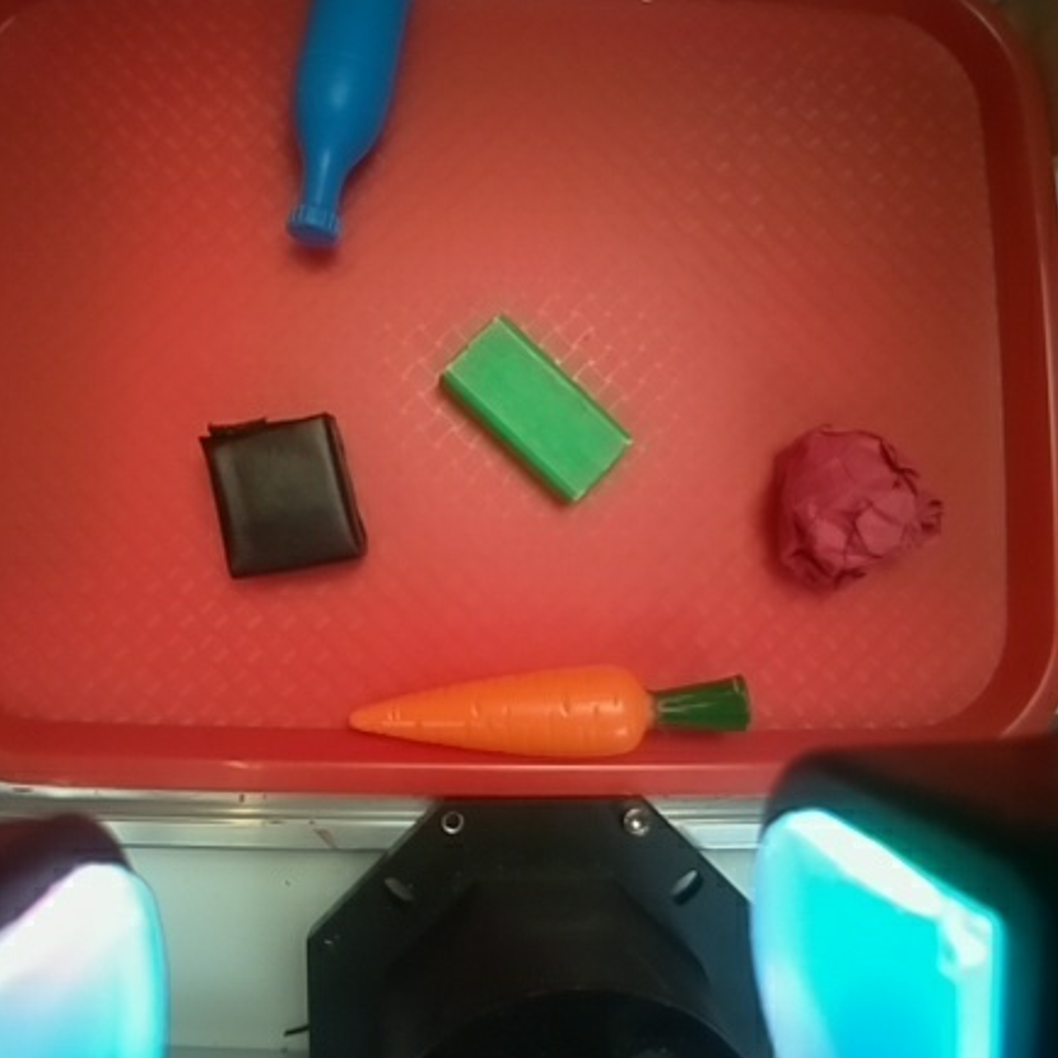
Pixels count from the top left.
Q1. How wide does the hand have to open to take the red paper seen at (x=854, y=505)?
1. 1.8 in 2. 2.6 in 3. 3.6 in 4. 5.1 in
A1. 1. 1.8 in

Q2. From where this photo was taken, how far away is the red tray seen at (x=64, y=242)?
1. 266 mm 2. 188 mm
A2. 1. 266 mm

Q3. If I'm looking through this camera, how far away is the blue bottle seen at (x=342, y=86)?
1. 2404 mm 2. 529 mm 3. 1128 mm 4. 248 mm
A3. 4. 248 mm

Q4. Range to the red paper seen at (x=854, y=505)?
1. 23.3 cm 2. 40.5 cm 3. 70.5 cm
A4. 1. 23.3 cm

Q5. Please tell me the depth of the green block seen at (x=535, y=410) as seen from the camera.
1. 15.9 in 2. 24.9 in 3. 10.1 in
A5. 3. 10.1 in

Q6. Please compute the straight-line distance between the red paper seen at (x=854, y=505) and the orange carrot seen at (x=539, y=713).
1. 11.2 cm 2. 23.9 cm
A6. 1. 11.2 cm

